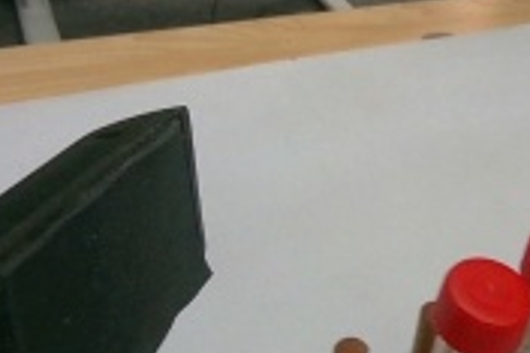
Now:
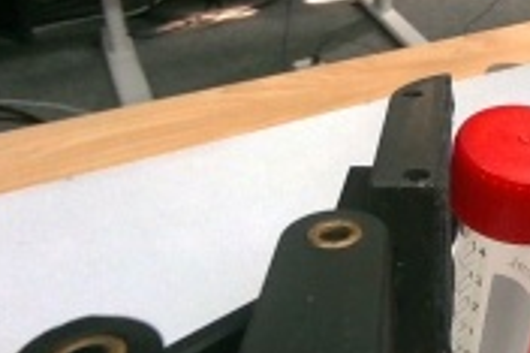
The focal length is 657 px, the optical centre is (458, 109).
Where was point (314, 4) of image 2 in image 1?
out of view
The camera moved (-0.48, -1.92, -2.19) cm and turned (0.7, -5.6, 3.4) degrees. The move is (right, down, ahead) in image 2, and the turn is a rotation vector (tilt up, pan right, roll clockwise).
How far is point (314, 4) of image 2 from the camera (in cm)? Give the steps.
Match in image 1: out of view, so can't triangulate
Depth ≈ 204.9 cm
